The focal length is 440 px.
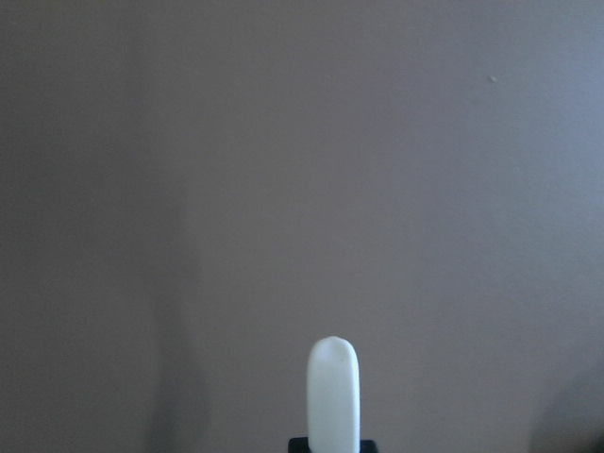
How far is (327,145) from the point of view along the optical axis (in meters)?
0.255

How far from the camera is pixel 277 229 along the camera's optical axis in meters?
0.250

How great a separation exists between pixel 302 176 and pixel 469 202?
108 mm

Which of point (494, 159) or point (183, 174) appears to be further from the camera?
point (494, 159)

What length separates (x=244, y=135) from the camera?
0.796 feet

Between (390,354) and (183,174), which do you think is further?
(390,354)

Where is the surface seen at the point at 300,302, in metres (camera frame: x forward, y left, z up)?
(0.255, 0.001, -0.043)

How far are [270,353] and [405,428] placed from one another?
0.101 meters

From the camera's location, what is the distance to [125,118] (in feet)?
0.744

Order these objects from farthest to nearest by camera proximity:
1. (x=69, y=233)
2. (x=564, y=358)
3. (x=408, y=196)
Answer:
(x=564, y=358), (x=408, y=196), (x=69, y=233)

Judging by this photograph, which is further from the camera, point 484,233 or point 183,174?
point 484,233

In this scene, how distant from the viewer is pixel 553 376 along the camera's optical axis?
30.0 cm

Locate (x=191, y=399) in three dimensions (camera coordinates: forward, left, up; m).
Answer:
(0.243, 0.062, -0.094)

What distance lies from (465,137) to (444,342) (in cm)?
12.9

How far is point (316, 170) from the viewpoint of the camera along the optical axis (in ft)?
0.833

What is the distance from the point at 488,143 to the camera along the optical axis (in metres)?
0.277

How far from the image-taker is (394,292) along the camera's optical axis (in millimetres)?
267

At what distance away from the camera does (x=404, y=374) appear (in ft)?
0.892

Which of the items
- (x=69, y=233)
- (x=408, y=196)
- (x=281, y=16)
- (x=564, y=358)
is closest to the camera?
(x=69, y=233)

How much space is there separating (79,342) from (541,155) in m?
0.297

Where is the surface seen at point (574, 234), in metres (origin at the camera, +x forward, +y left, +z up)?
(0.295, -0.183, -0.004)

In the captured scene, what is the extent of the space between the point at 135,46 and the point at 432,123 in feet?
0.568

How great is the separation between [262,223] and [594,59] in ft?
0.822
